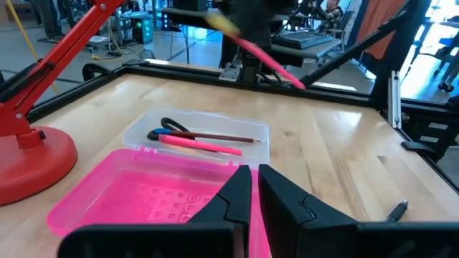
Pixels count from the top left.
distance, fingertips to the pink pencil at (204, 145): 270 mm
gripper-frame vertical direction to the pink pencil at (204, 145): down
